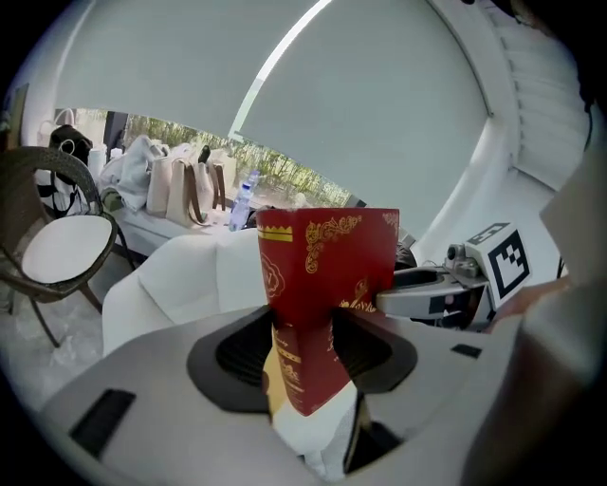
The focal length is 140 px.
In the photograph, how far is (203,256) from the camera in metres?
0.379

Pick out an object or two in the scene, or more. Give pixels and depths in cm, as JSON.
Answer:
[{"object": "book", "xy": [322, 284], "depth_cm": 8.9}]

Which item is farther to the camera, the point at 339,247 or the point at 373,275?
the point at 373,275

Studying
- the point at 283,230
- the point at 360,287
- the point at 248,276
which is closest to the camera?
the point at 283,230

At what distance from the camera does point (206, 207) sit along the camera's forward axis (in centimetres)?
54.2

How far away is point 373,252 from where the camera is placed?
110 millimetres

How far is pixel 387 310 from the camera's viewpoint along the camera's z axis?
0.395 ft

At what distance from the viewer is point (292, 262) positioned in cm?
7.9

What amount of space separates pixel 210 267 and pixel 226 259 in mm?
56

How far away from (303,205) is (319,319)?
122.8 cm

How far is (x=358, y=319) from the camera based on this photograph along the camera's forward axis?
7.1 centimetres

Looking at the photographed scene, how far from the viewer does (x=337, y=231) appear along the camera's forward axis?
0.295 ft

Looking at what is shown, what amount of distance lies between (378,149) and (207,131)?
87.0cm

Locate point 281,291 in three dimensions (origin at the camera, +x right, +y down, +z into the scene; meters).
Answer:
(-0.014, 0.032, 0.085)

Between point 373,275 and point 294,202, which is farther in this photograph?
point 294,202

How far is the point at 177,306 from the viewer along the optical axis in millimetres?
309

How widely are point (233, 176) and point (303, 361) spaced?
1.103 metres

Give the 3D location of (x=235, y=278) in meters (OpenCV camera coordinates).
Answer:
(-0.219, 0.126, 0.427)
